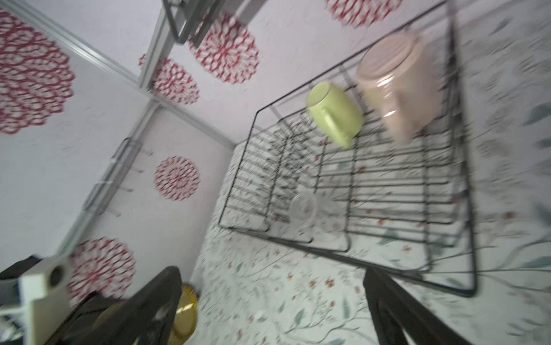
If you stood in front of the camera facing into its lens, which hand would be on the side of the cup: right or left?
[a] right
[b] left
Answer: b
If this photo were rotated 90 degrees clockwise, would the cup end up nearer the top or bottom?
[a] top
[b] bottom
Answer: b
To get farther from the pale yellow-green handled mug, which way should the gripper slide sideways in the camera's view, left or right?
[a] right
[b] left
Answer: b
